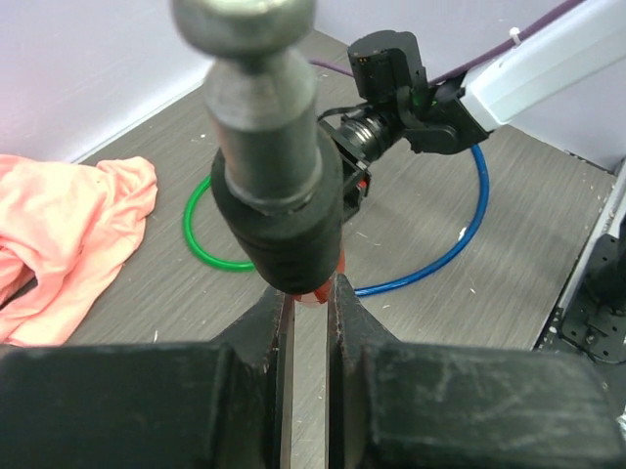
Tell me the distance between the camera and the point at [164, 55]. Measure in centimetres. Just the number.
67.3
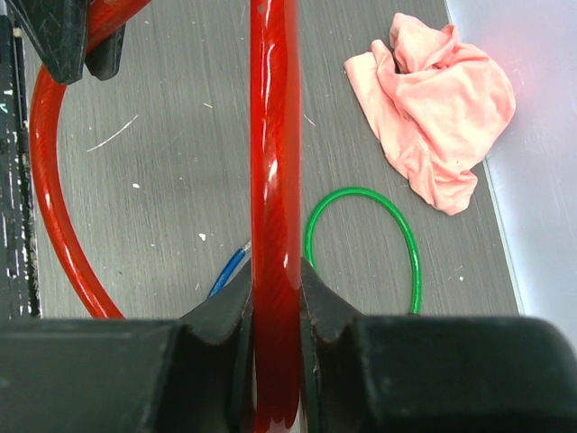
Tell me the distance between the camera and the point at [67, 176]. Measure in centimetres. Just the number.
43.3
